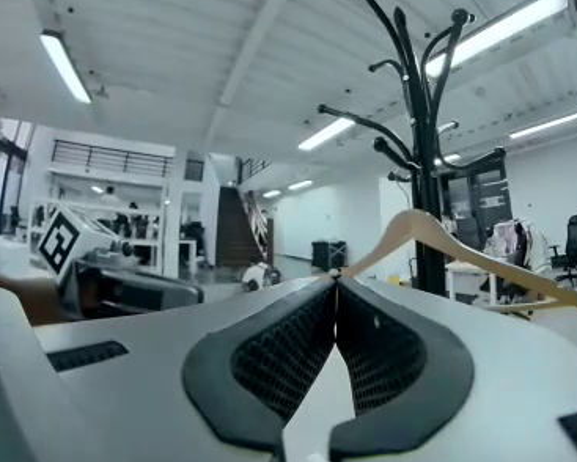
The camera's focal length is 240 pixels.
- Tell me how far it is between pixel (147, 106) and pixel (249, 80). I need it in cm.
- My estimate is 180cm.
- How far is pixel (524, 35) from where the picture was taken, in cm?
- Depth: 97cm.
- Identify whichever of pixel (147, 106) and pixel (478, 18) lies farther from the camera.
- Pixel (147, 106) lies farther out.
